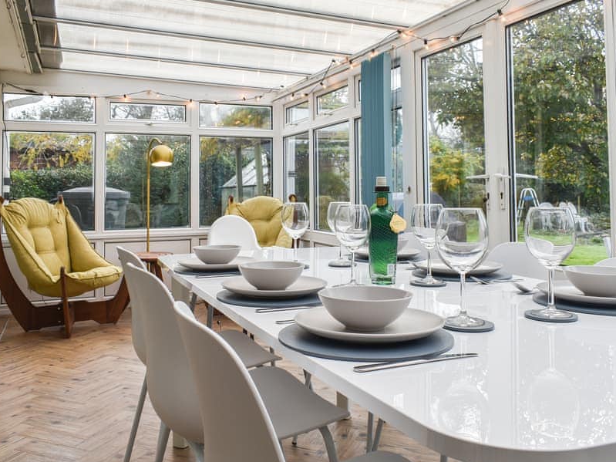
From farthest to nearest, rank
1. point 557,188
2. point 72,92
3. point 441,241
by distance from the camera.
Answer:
point 72,92, point 557,188, point 441,241

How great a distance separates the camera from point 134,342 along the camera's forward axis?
1.90m

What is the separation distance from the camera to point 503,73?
132 inches

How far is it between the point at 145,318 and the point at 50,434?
156 centimetres

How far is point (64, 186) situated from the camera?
5835 millimetres

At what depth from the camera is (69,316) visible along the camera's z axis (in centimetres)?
449

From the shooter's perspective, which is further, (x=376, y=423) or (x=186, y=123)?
(x=186, y=123)

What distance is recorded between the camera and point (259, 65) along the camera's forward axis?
204 inches

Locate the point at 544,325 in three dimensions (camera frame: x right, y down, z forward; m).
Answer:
(0.48, 0.19, 1.03)

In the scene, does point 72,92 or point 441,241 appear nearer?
point 441,241

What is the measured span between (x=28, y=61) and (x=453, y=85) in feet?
13.0

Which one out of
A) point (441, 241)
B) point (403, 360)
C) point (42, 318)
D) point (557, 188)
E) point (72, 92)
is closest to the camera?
point (403, 360)

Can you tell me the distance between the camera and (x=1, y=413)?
280cm

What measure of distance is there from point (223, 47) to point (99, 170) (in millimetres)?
2276

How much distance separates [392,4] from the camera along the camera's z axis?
3.60 metres

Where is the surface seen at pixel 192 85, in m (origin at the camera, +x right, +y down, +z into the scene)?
(-1.39, -1.75, 6.22)

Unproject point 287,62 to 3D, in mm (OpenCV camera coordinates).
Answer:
(-196, -1657, 5060)

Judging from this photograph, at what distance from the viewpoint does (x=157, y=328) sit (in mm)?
1318

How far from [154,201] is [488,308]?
555 centimetres

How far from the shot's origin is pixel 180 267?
2009mm

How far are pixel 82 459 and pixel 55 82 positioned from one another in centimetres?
462

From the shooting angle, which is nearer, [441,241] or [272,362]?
[441,241]

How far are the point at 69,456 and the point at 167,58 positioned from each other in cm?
376
